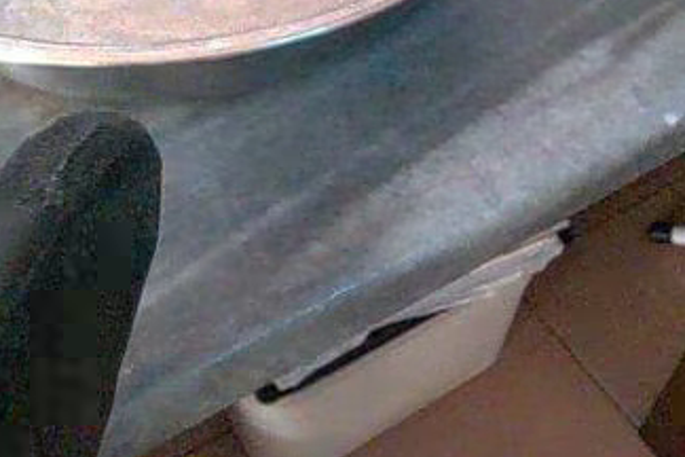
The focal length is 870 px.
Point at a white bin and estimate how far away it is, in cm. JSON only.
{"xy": [347, 405], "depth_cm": 72.3}
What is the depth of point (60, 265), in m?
0.072
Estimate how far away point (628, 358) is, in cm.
89.2
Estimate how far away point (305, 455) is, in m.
0.758
